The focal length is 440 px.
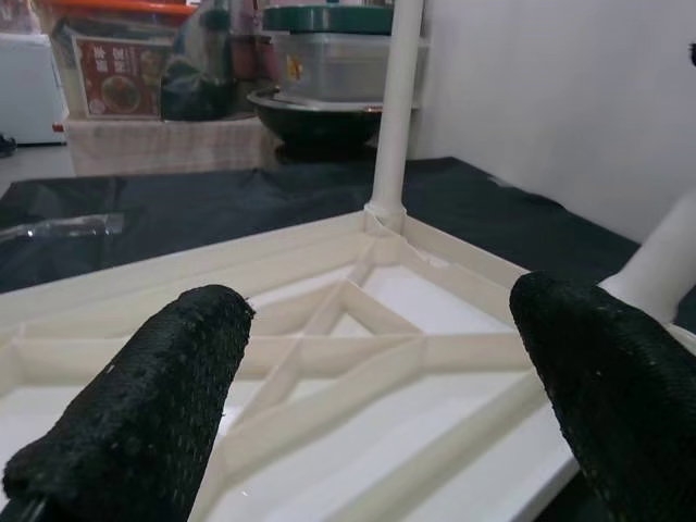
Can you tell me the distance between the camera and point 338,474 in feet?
0.83

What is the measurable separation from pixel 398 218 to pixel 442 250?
6.7 cm

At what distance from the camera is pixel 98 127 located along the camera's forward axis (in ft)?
3.55

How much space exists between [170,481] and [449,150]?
1.00m

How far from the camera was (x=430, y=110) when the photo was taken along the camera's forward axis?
3.387ft

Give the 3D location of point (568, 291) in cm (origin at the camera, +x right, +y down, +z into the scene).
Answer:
(4.3, 0.6, 8.8)

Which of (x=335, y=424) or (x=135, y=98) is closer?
(x=335, y=424)

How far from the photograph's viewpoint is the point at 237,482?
0.25 m

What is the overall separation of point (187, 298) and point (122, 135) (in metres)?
1.20

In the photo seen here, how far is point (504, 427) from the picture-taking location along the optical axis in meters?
0.28

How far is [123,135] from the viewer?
1110mm

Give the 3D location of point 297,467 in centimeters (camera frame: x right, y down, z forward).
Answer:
(-3.2, 12.2, 25.9)

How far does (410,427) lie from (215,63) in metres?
1.17

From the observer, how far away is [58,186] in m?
0.68

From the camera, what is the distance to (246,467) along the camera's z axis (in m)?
0.25

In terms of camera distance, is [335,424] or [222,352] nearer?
[222,352]

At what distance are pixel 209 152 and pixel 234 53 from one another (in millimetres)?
281

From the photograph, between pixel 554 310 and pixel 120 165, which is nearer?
pixel 554 310

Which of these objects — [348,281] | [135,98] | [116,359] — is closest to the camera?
[116,359]

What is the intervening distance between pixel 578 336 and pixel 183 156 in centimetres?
124.4

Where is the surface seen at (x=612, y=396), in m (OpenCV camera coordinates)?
(0.041, 0.022, 0.070)

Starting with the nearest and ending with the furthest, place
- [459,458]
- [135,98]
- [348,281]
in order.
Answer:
[459,458]
[348,281]
[135,98]

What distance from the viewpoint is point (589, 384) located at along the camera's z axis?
75 mm
